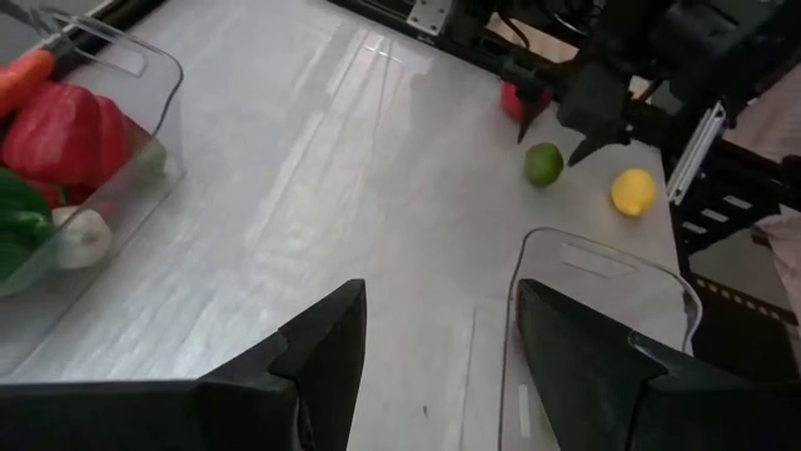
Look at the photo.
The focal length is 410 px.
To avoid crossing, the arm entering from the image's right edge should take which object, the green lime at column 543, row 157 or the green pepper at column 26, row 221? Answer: the green lime
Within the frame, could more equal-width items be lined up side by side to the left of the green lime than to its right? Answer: yes
